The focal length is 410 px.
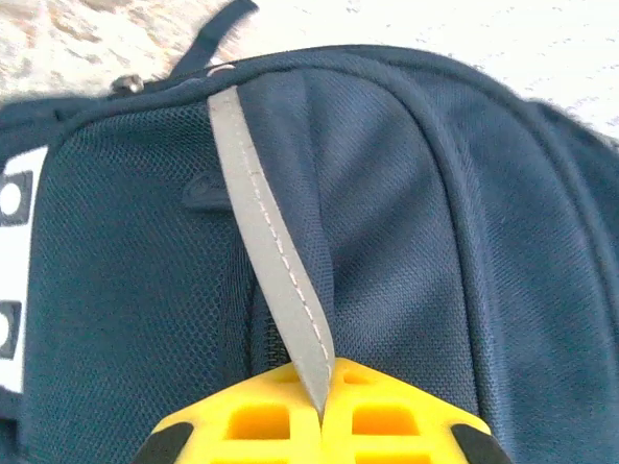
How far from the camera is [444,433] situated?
0.062m

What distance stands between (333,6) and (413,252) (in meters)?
0.530

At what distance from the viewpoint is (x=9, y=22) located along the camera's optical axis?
360 mm

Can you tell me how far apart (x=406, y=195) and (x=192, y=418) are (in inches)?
3.33

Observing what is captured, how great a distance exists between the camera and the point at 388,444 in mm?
60

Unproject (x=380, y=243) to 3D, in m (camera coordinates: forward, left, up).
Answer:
(0.118, -0.020, -0.003)

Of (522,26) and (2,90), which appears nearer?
(2,90)

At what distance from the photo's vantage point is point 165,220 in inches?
4.23

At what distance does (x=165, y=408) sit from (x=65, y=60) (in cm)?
39.2

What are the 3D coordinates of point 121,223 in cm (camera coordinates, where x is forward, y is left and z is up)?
(10.9, 5.1, 0.2)

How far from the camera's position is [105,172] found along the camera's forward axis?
4.40 inches

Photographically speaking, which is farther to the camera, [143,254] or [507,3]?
[507,3]

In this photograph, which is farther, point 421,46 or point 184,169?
point 421,46

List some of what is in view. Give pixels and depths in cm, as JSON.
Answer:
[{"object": "grey reflective strip", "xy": [263, 248], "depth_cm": 8.0}]

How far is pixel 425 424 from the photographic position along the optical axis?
64mm

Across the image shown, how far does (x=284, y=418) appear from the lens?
0.233 feet

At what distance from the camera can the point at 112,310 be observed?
10.6 cm
